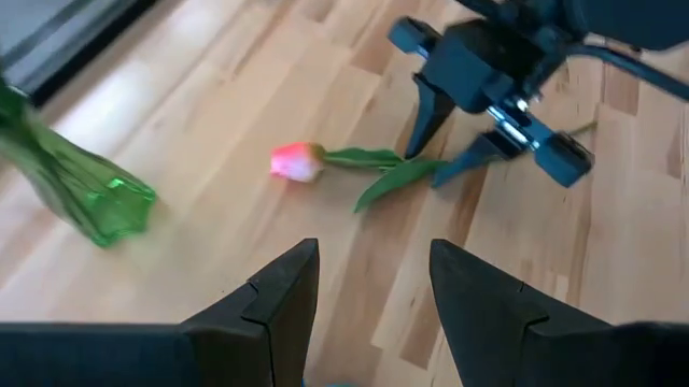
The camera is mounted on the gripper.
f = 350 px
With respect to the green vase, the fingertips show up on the right side of the frame.
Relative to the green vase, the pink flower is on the right in the image.
